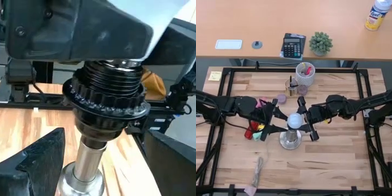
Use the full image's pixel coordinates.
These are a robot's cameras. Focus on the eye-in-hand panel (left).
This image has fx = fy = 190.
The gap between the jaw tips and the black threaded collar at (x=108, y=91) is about 0.028 meters.
